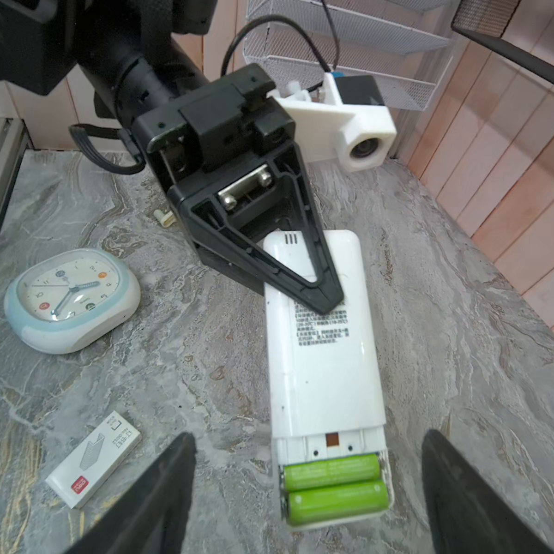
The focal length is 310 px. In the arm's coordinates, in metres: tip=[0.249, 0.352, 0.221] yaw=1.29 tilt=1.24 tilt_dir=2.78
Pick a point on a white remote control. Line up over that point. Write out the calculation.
White remote control: pixel (322, 345)
Where the gripper would land: (274, 488)
Gap right in the picture ≈ 0.015 m
Gap up in the picture ≈ 0.049 m
Picture right, in the arm's axes = (cos(yaw), sin(yaw)) = (cos(1.29), sin(1.29)) = (0.277, 0.961)
Picture up, in the arm's axes = (-sin(yaw), cos(yaw)) = (-0.961, 0.277)
Move = gap right * picture right + gap up * picture up = 0.015 * (0.277, 0.961) + 0.049 * (-0.961, 0.277) = (-0.043, 0.028) m
New position = tip + move = (0.249, 0.352) + (-0.043, 0.028) = (0.206, 0.380) m
Distance to move = sqrt((-0.043)^2 + 0.028^2) = 0.051 m
Lined up already (within 0.02 m)? 0.051 >= 0.02, so no
